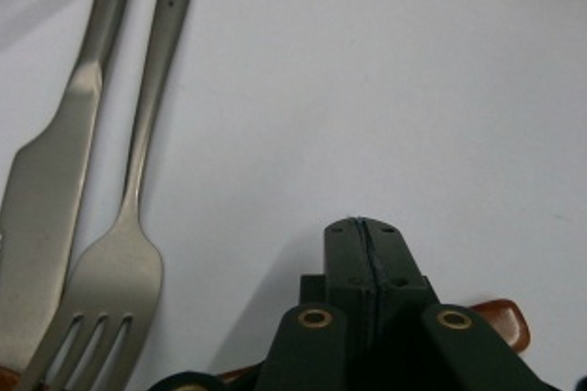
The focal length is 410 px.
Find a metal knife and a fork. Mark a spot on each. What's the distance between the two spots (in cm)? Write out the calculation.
Metal knife: at (40, 204), depth ≈ 11.5 cm
Fork: at (97, 335), depth ≈ 10.0 cm
Difference in the image plane ≈ 4.1 cm
Depth difference = 11.5 − 10.0 = 1.5 cm
Total distance = √(difference in the image plane² + depth difference²) = √(4.1² + 1.5²) = 4.4 cm
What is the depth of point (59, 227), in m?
0.113
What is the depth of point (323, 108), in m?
0.149
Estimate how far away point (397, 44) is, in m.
0.172
